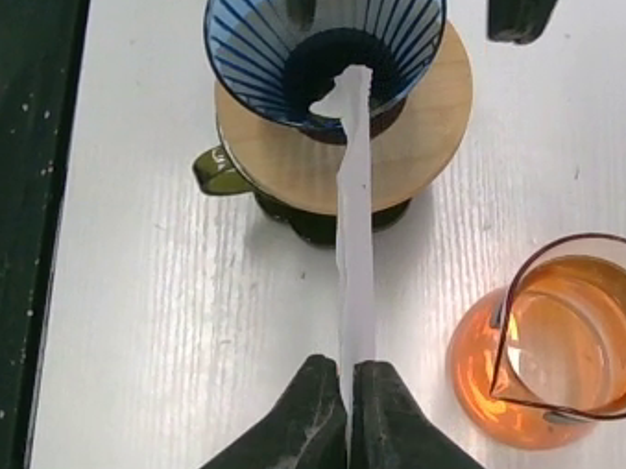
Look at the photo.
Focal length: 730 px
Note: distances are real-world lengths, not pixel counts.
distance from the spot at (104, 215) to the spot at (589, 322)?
279 millimeters.
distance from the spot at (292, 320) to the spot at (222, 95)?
132 millimeters.
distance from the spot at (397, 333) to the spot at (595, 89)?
191 millimeters.
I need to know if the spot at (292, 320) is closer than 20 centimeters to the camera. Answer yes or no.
No.
